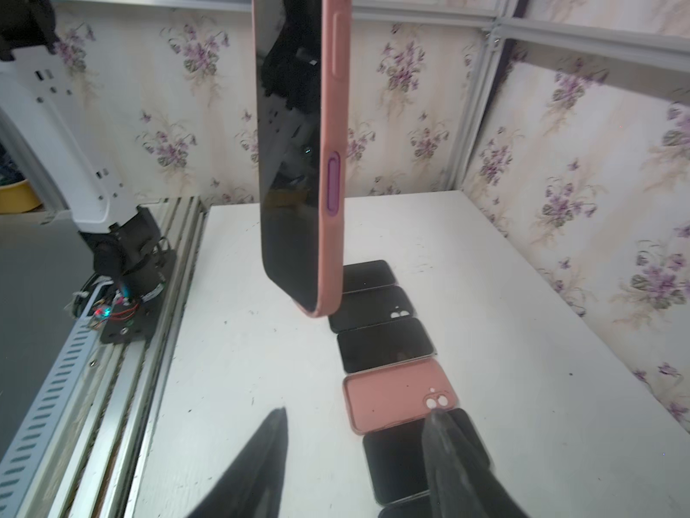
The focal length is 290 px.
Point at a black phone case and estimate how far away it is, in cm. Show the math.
Location: (369, 306)
Edge pixels: (365, 290), (373, 324)
Size in the image = √((373 − 365)² + (324 − 290)²) = 35 px
True size ≈ 6.5 cm
Depth = focal length × true size / size in the image = 290 × 6.5 / 35 = 53.9 cm
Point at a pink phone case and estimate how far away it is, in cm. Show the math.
Location: (392, 394)
Edge pixels: (347, 407), (447, 378)
Size in the image = √((447 − 347)² + (407 − 378)²) = 104 px
True size ≈ 15.3 cm
Depth = focal length × true size / size in the image = 290 × 15.3 / 104 = 42.7 cm
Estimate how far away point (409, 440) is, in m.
0.368
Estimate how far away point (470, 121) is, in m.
0.798
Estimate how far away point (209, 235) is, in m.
0.641
